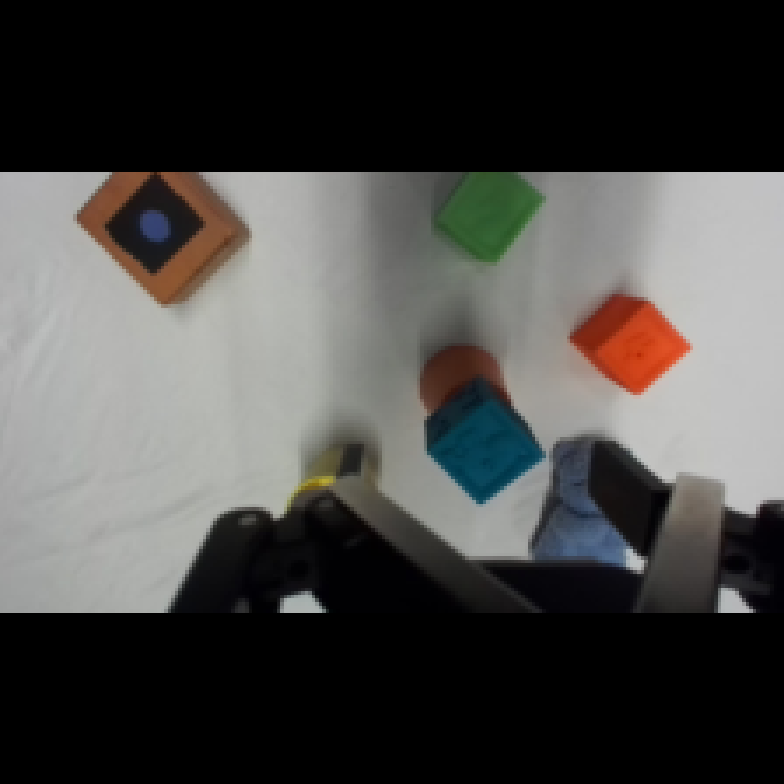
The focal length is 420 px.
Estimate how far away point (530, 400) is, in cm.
39.7
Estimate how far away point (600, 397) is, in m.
0.40
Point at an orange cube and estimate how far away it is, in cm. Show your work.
Position in the image: (628, 344)
Edges: (597, 308), (661, 373)
Span in the image = √((661 - 597)² + (373 - 308)²) = 91 px
Actual span ≈ 7.4 cm
Depth = focal length · actual span / span in the image = 420 · 7.4 / 91 = 34.2 cm
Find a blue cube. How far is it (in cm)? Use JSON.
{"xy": [484, 442], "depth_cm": 26.3}
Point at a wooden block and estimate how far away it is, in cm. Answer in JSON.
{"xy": [162, 232], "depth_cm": 31.8}
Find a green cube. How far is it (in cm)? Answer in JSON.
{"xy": [488, 215], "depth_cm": 29.8}
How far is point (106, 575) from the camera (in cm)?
45.1
